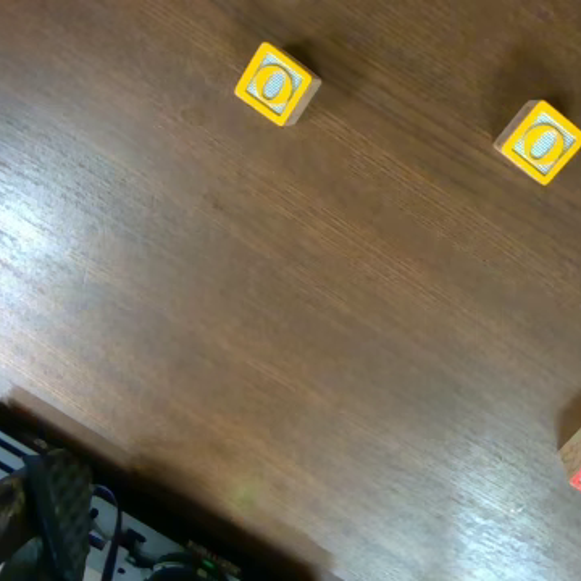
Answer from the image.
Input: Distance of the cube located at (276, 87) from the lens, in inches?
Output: It's roughly 10.3 in from the lens.
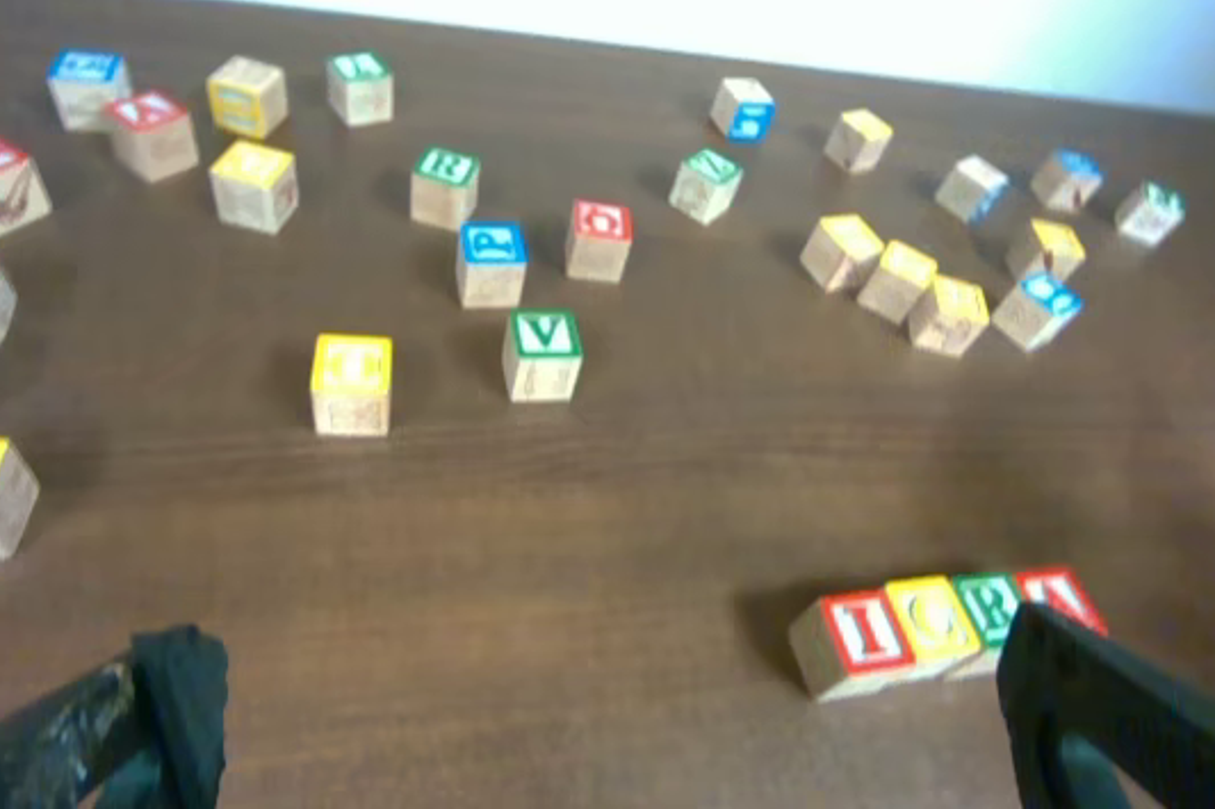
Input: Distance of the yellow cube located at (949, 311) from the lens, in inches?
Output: It's roughly 16.4 in from the lens.
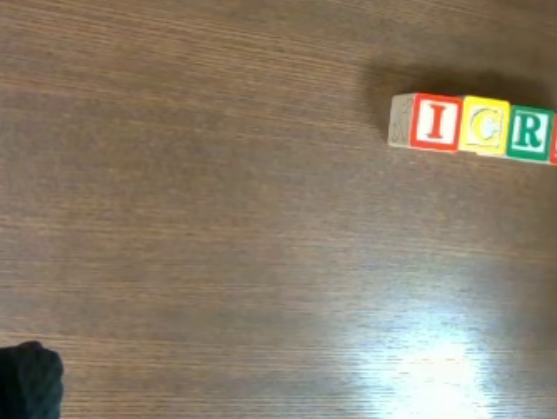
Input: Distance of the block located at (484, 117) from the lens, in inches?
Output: It's roughly 11.9 in from the lens.
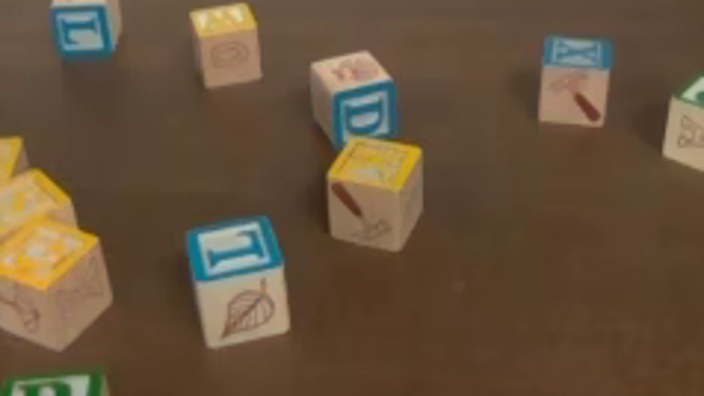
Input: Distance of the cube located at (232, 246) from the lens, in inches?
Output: It's roughly 13.3 in from the lens.
